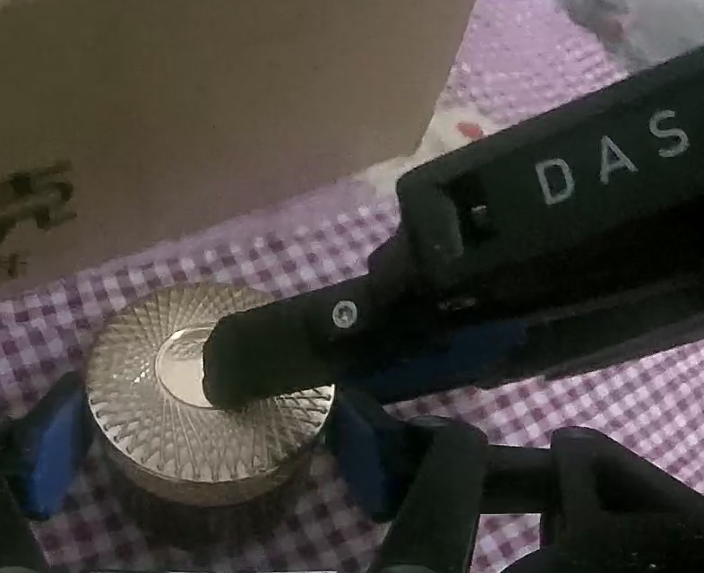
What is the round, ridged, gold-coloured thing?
A round container or lid.
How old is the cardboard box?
Can't tell from the photo.
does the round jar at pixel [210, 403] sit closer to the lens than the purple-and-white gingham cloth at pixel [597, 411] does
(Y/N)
Y.
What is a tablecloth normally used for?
It is used to cover and protect a table.
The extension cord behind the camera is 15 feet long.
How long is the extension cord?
15 feet.
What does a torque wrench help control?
How tightly a bolt is turned.
